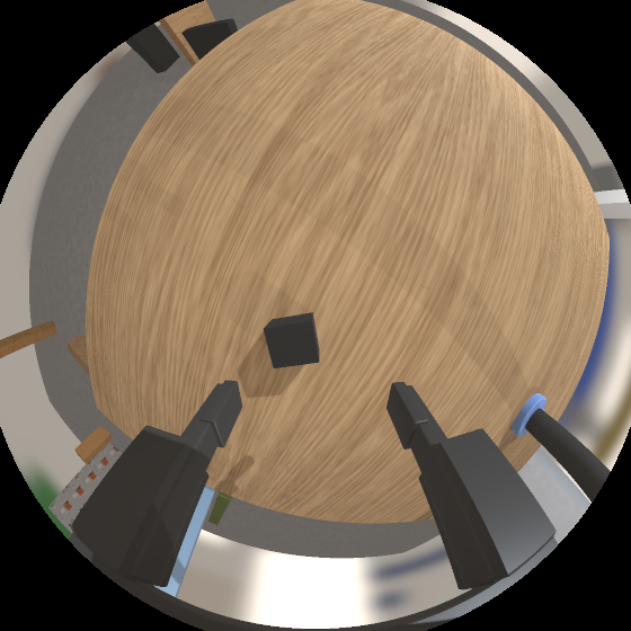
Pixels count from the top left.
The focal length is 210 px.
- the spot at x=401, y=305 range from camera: 17.3 cm
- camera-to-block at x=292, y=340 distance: 14.8 cm
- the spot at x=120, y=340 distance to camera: 18.4 cm
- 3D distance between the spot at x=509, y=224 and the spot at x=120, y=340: 50.1 cm
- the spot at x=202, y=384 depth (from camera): 19.2 cm
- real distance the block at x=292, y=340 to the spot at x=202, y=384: 12.7 cm
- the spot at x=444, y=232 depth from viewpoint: 15.7 cm
